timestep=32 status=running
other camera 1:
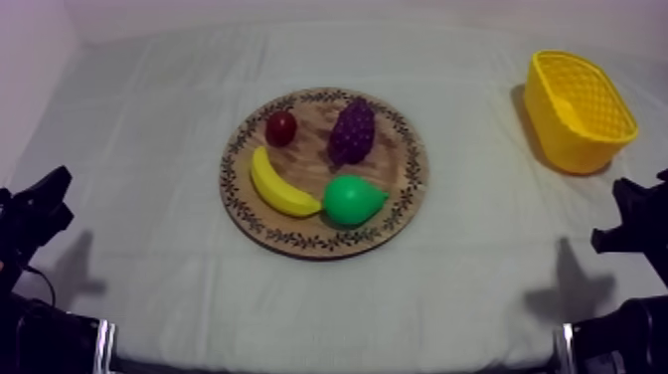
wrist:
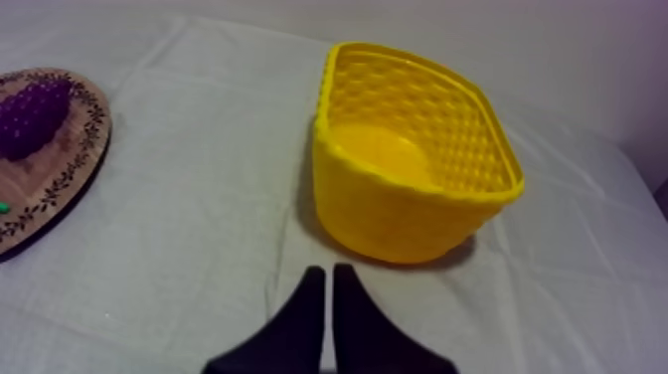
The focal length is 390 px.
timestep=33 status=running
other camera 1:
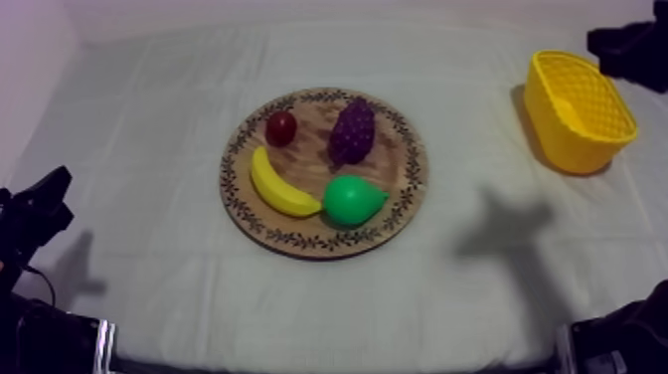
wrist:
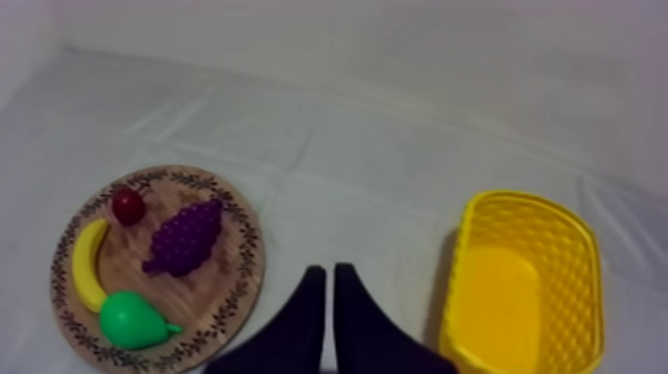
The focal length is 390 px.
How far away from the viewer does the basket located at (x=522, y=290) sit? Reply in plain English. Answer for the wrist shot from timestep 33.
Relative to the camera, the basket located at (x=522, y=290) sits at a depth of 17.8 in.
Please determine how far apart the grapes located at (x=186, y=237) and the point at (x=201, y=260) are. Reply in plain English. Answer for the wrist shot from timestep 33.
From the grapes located at (x=186, y=237) to the point at (x=201, y=260) it is 1.5 in.
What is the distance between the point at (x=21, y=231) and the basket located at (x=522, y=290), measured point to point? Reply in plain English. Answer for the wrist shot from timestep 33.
The distance separating the point at (x=21, y=231) and the basket located at (x=522, y=290) is roughly 29.0 in.
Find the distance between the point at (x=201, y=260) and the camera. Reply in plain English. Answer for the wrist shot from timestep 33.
The camera is separated from the point at (x=201, y=260) by 17.3 in.
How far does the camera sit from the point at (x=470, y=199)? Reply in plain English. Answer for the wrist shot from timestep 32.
The photo places the point at (x=470, y=199) at a depth of 10.3 in.
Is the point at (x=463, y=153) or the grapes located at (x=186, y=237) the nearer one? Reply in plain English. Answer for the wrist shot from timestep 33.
Measured from the camera, the closer of the point at (x=463, y=153) and the grapes located at (x=186, y=237) is the grapes located at (x=186, y=237).
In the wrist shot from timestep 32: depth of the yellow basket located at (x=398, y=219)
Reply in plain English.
The yellow basket located at (x=398, y=219) is at a depth of 11.1 in.
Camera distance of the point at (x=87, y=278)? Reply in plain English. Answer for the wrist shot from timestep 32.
Along the camera's viewing axis, the point at (x=87, y=278) is 9.6 in out.
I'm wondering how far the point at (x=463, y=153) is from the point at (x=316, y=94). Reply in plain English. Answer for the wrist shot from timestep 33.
As the crow flies, the point at (x=316, y=94) to the point at (x=463, y=153) is 10.7 in.
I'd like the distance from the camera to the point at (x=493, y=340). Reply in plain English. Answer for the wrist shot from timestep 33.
Along the camera's viewing axis, the point at (x=493, y=340) is 16.1 in out.
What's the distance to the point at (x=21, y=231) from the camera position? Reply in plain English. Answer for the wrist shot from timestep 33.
From the lens, the point at (x=21, y=231) is about 17.4 in away.
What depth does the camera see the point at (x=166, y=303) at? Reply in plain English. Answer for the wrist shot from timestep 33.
The distance from the camera to the point at (x=166, y=303) is 16.1 in.
